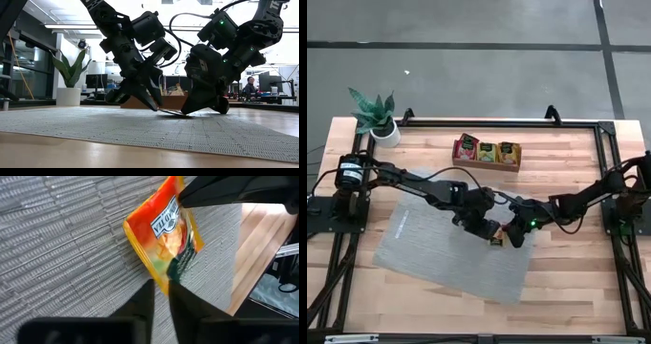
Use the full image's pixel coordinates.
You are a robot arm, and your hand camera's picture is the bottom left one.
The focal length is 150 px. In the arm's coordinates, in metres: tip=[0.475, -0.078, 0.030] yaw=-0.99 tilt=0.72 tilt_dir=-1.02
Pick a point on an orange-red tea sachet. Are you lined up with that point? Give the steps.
Orange-red tea sachet: at (163, 236)
Going straight down, the gripper lands at: (158, 284)
Error right in the image ≈ 0.006 m
Error up in the image ≈ 0.035 m
Image right, in the arm's axes = (cos(yaw), sin(yaw)) = (cos(-0.99), sin(-0.99)) = (0.549, -0.836)
Image up, in the arm's axes = (-sin(yaw), cos(yaw)) = (0.836, 0.549)
Move = error right * image right + error up * image up = 0.006 * (0.549, -0.836) + 0.035 * (0.836, 0.549) = (0.033, 0.014) m
New position = tip + move = (0.475, -0.078) + (0.033, 0.014) = (0.508, -0.064) m
Distance to move = sqrt(0.033^2 + 0.014^2) = 0.036 m
Lined up (within 0.02 m)? 0.036 >= 0.02, so no
